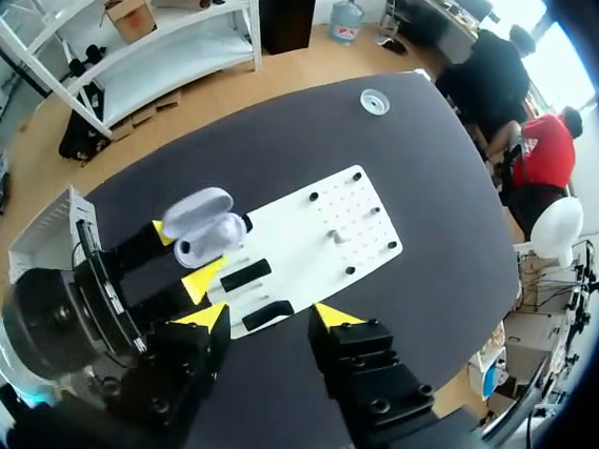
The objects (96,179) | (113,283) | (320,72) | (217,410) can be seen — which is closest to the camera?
(113,283)

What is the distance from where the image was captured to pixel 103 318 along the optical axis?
0.10 m

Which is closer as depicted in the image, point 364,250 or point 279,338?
point 279,338

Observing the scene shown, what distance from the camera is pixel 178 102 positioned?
3.674 ft

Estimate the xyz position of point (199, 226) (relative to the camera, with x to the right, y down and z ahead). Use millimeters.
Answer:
(-64, 1, 134)

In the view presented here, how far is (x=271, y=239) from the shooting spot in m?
0.31

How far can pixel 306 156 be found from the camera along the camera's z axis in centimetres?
34.8

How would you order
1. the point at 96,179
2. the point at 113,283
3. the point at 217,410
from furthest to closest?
the point at 96,179, the point at 217,410, the point at 113,283

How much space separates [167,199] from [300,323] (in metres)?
0.28

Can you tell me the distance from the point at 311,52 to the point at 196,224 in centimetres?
180.4

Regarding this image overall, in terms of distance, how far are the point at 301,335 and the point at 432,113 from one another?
0.54 metres

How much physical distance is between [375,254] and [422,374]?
27.1 centimetres

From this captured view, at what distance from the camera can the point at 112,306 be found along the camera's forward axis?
10.7 cm

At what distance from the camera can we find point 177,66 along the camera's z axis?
3.370 ft

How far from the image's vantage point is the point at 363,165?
1.171ft

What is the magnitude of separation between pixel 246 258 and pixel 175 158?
0.21m

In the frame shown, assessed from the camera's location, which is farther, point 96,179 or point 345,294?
point 96,179

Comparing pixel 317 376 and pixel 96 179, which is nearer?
pixel 317 376

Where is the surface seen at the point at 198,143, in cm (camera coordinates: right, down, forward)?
(-16.9, -14.0, 33.4)

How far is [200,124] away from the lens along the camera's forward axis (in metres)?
1.13

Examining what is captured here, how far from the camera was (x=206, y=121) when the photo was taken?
1.14m

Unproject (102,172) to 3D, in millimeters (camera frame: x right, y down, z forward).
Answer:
(-1278, -351, 1007)

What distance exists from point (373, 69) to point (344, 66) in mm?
246
